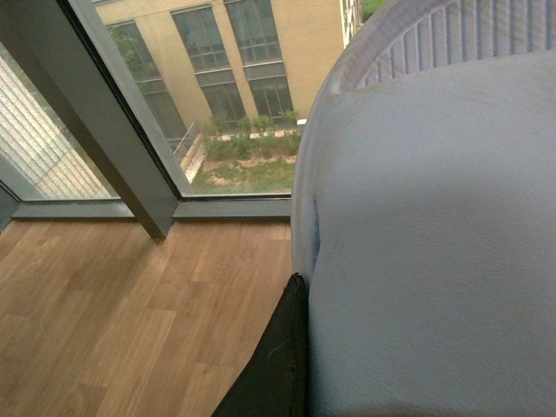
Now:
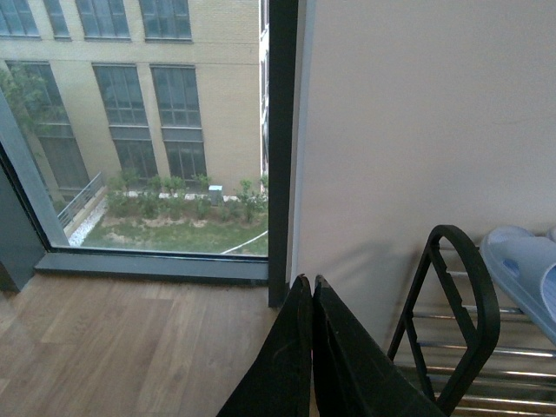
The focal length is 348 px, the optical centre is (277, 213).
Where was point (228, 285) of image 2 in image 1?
hidden
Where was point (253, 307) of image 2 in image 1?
hidden
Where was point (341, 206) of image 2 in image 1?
hidden
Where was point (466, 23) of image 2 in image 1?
out of view
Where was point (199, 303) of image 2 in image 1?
hidden
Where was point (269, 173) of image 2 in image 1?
hidden
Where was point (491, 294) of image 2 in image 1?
out of view
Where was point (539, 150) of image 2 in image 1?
out of view
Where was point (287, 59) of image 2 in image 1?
out of view
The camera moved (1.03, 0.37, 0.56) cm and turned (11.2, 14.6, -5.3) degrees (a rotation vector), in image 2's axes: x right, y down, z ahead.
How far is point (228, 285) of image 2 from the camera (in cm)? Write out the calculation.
Same point in image 1: hidden, so can't triangulate
Depth: about 108.1 cm
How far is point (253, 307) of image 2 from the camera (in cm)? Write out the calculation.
Same point in image 1: hidden, so can't triangulate
Depth: about 100.3 cm
